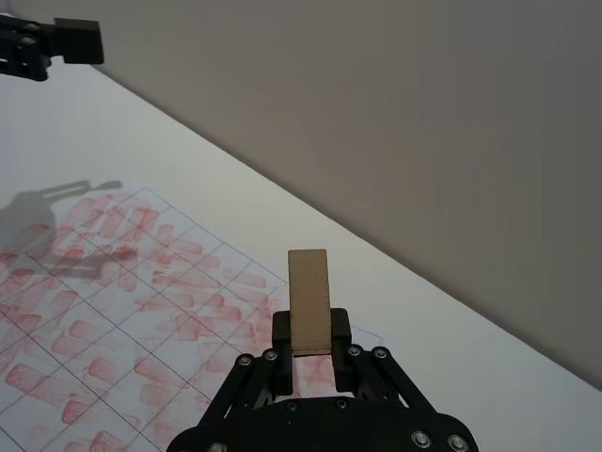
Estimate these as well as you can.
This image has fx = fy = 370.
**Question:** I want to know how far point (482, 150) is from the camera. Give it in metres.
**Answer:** 0.283

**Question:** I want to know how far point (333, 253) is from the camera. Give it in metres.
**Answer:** 0.335

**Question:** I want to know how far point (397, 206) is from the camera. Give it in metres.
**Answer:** 0.349

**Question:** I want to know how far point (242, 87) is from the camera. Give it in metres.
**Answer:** 0.377

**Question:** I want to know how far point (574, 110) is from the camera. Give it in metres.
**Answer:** 0.239

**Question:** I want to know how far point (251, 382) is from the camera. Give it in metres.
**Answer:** 0.131

